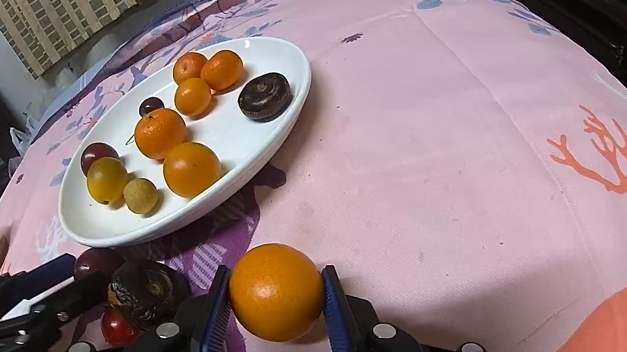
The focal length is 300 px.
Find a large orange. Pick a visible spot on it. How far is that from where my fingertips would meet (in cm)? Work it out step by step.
Where the fingertips would meet: pixel (279, 281), depth ~ 12.9 cm
Large orange: pixel (276, 294), depth ~ 9.9 cm
Forward = object depth - fingertip depth = 9.9 - 12.9 = -3.0 cm
Right of the fingertips ~ -0.1 cm
Down from the fingertips ~ -0.4 cm
Total distance = sqrt(forward**2 + right**2 + down**2) = sqrt((-3.0)**2 + (-0.1)**2 + (-0.4)**2) = 3.0 cm
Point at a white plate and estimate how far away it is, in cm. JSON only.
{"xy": [244, 144], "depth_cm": 22.0}
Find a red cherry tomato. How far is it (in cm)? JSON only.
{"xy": [118, 331], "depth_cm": 14.0}
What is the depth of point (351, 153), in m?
0.182
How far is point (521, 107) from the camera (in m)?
0.145
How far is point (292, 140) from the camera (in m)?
0.208
